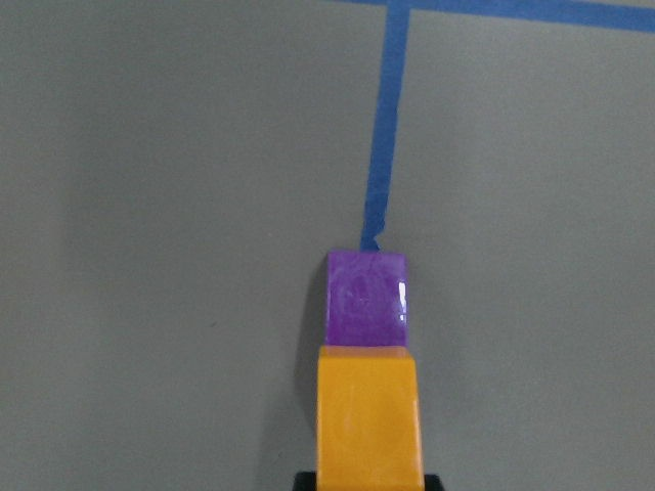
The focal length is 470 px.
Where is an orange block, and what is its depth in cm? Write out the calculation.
Location: (366, 425)
Endpoints: (317, 418), (418, 418)
Apparent span = 418 − 317 = 101 px
Real span ≈ 3.1 cm
Distance from the camera = focal length × real span / apparent span = 470 × 3.1 / 101 = 14.4 cm
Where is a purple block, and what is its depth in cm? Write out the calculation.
Location: (366, 281)
Endpoints: (328, 298), (404, 298)
Apparent span = 404 − 328 = 76 px
Real span ≈ 3.0 cm
Distance from the camera = focal length × real span / apparent span = 470 × 3.0 / 76 = 18.6 cm
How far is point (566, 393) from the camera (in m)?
0.209
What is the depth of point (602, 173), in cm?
20.3
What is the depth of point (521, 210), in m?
0.205
